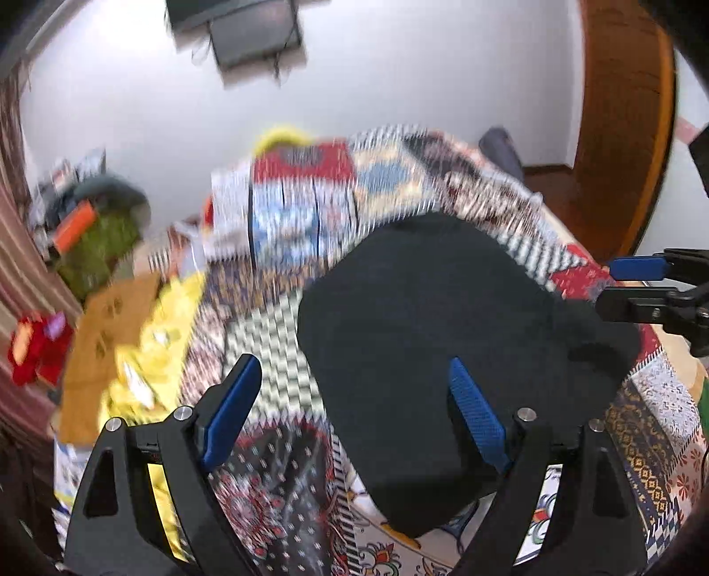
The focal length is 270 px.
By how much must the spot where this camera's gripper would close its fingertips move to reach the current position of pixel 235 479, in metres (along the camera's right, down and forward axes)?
(-0.129, 0.173, 0.086)

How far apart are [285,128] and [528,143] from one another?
1601 mm

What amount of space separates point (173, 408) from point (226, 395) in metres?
0.32

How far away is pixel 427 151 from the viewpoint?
1.971 feet

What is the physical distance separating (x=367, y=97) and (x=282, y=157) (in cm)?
86.5

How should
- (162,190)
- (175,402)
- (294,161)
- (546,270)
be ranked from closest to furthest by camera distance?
(175,402) < (546,270) < (294,161) < (162,190)

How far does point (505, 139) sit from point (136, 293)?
1828 millimetres

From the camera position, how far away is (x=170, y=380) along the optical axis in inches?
12.69

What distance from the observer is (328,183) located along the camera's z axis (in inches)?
22.71

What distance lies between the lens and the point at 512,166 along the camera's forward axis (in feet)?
4.04

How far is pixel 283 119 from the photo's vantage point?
1143 mm

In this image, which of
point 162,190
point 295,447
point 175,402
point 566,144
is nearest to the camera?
point 295,447

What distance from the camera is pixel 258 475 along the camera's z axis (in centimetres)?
22.7

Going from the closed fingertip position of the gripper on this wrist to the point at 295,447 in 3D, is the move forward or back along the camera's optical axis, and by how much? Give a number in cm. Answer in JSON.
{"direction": "forward", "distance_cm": 13.0}

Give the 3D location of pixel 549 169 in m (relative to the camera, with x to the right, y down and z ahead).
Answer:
(1.520, -0.910, 1.599)

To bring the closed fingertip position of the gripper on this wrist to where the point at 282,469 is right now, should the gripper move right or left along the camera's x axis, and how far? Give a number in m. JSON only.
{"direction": "left", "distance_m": 0.079}

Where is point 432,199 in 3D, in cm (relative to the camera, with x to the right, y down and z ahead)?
(15.0, -16.8, 49.7)

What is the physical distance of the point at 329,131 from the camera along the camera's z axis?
1.24 m

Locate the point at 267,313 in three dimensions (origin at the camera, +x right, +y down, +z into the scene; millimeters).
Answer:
(-140, 45, 419)

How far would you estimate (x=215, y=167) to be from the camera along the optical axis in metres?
1.22

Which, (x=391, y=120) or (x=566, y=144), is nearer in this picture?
(x=391, y=120)

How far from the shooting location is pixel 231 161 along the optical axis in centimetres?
122.5

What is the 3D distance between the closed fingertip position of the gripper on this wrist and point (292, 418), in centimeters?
21.7

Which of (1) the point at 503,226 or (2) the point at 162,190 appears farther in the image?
(2) the point at 162,190

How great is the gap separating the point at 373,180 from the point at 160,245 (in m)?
0.76

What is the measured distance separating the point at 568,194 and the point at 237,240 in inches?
80.01
